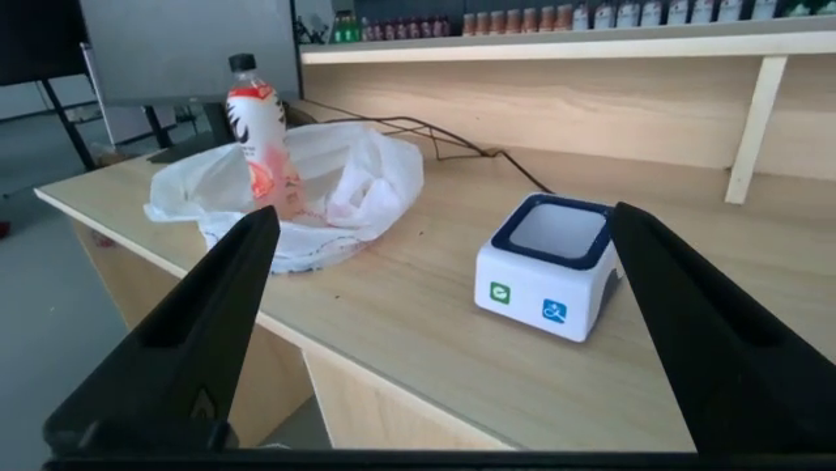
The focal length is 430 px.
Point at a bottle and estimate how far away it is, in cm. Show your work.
Pixel: (254, 105)
Endpoints: (239, 143), (285, 130)
Size in pixels = √((285 − 239)² + (143 − 130)²) = 48 px
True size ≈ 5.8 cm
Distance = focal length × true size / size in pixels = 430 × 5.8 / 48 = 52.0 cm
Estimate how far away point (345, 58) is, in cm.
73.0
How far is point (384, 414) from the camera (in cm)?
36.3
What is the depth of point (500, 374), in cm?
32.4
